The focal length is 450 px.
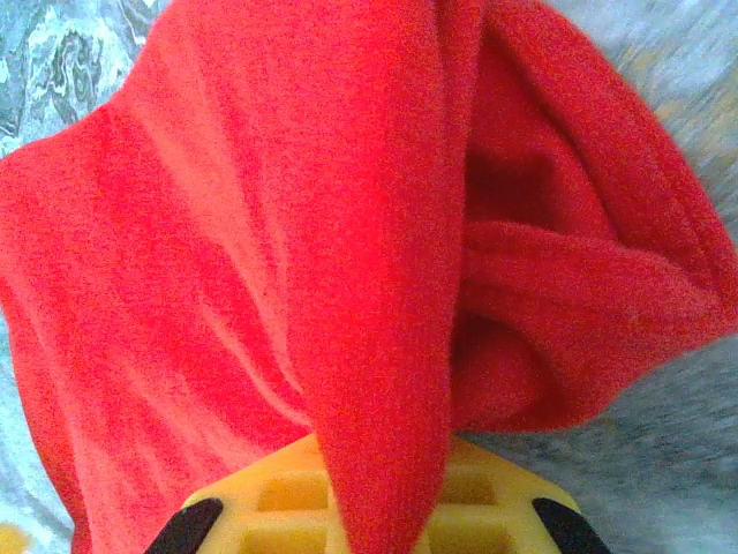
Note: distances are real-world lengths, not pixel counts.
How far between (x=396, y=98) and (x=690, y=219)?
53mm

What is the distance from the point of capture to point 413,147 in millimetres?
79

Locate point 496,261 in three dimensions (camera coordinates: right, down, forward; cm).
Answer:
(2.4, -0.3, 8.5)

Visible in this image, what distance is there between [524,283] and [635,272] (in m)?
0.018

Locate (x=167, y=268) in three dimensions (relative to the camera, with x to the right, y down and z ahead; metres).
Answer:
(-0.066, -0.003, 0.147)

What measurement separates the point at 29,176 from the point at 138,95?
62 mm

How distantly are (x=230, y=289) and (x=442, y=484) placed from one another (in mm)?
86

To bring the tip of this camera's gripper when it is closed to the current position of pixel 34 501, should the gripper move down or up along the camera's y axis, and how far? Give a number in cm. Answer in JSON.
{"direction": "down", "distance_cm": 11.4}

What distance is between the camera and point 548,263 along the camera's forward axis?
81 millimetres

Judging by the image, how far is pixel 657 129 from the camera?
0.244 feet

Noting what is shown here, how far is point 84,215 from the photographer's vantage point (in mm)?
161

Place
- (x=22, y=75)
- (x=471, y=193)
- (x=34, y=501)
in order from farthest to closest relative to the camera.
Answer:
1. (x=34, y=501)
2. (x=22, y=75)
3. (x=471, y=193)

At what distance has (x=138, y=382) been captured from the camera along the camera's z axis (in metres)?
0.160

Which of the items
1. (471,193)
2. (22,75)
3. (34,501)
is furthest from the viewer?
(34,501)

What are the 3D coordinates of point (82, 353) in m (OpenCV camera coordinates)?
(-0.110, 0.029, 0.170)

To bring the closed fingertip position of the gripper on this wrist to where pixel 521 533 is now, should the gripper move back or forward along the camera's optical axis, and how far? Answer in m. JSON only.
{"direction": "back", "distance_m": 0.038}

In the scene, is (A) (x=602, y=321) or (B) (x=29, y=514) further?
(B) (x=29, y=514)

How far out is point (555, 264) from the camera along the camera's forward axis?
0.080 m

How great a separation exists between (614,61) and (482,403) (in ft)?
0.221

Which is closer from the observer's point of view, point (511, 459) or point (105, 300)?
point (511, 459)

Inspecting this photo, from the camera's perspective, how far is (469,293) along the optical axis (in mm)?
87

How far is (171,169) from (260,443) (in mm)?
88

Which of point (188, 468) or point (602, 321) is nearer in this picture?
point (602, 321)

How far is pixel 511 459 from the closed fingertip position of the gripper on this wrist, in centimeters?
3.1

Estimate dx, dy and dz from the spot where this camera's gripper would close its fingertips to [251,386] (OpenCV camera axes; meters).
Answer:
(-0.035, -0.004, 0.037)

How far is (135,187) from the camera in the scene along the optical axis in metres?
0.151

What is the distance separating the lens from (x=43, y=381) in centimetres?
20.5
